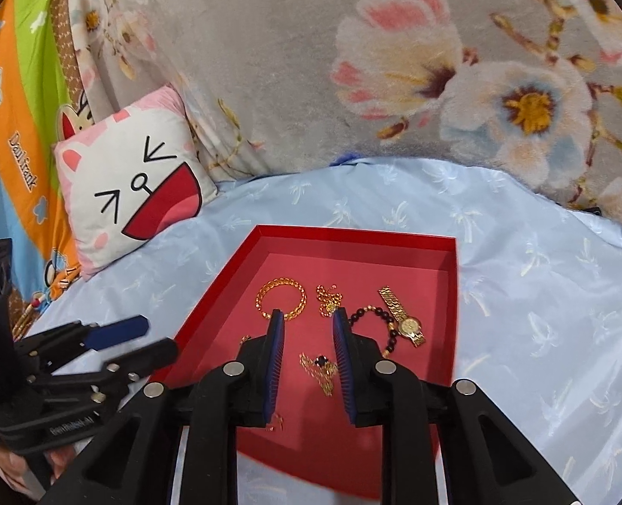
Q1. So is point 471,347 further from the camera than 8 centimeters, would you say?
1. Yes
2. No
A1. 1

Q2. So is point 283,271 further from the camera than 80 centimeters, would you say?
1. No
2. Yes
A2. 1

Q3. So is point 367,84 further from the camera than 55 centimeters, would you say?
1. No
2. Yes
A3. 1

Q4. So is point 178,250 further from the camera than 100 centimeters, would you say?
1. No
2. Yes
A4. 1

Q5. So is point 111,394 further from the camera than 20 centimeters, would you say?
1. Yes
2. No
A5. 2

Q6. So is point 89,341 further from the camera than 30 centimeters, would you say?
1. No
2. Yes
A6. 1

